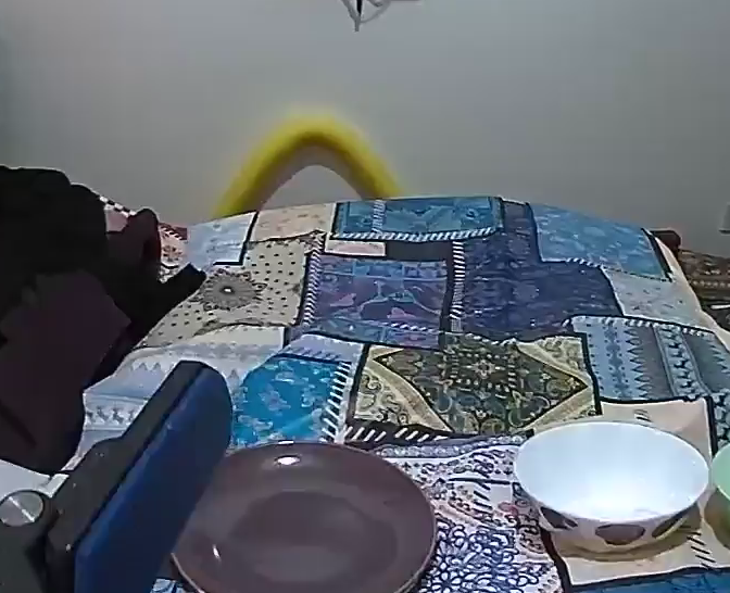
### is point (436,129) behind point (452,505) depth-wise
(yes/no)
Yes

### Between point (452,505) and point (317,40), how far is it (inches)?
51.1 inches

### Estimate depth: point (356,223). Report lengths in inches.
39.0 inches

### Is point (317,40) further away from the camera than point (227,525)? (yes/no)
Yes

